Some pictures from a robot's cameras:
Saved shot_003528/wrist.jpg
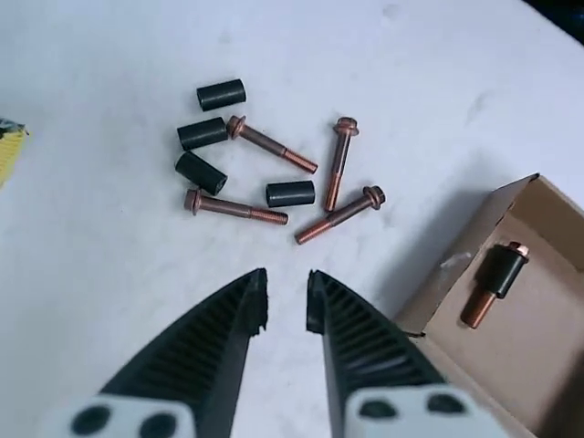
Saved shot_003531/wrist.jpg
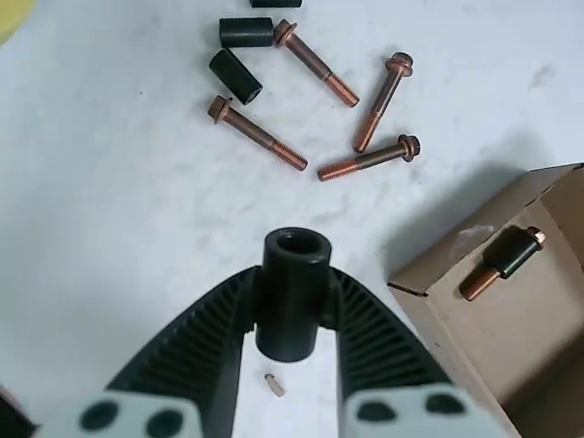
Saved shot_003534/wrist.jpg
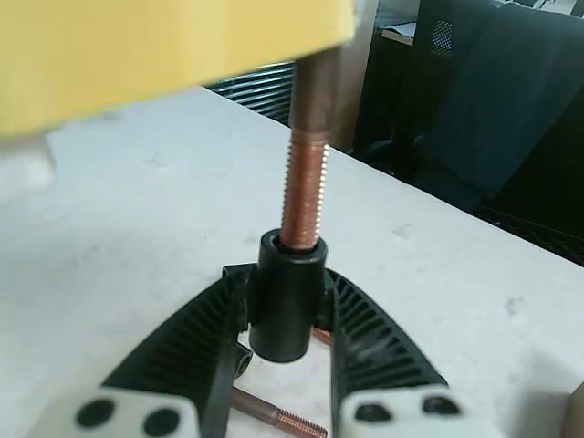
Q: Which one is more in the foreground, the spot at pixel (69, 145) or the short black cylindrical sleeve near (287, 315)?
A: The short black cylindrical sleeve near (287, 315) is closest.
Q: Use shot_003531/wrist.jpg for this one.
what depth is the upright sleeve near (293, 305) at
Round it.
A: 12cm.
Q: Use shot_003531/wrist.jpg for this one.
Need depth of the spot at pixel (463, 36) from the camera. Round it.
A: It's about 31cm away.
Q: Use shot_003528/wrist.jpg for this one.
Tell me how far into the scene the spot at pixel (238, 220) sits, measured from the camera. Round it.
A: Somewhere near 31cm.
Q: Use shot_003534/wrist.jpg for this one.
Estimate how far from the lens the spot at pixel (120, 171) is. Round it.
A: I'd say 39cm.
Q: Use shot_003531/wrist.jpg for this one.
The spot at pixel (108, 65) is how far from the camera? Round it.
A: About 26cm from the camera.
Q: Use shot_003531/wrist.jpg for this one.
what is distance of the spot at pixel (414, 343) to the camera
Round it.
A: The depth is 10cm.
